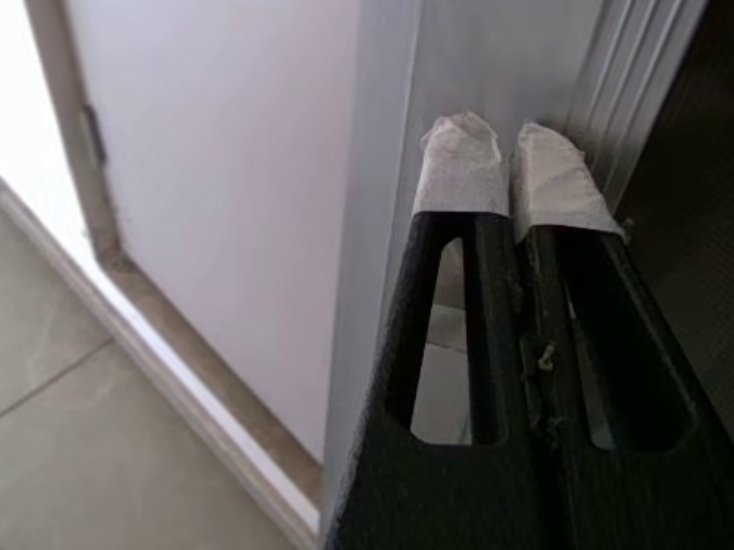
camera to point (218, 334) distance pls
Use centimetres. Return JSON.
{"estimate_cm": 121.2}
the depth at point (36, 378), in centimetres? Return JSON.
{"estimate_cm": 143.2}
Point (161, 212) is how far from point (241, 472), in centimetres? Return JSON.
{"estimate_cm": 40.6}
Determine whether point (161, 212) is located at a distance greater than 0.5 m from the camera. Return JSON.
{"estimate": true}
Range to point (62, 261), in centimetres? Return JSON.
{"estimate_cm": 144.6}
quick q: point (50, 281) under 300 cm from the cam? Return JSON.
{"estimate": true}
